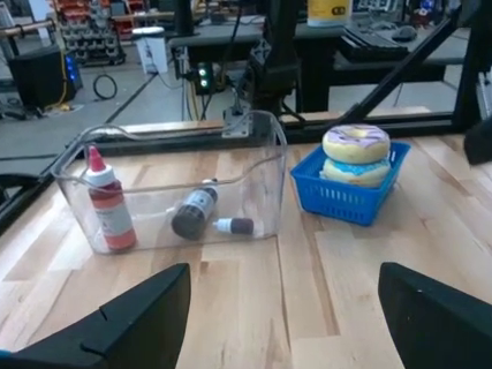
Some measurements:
Operator: Would a hand coming straight in from the left edge of the frame pass the frosted donut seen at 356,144's horizontal position before reaching the red bottle seen at 107,196's?
Robot: No
Operator: To open up the sideways distance to the frosted donut, should the arm shift left or right as seen by the wrist camera?
Robot: Left
Operator: Which way should the gripper move sideways to bump into the red bottle seen at 107,196, right or left, from the camera's view?
Robot: Left
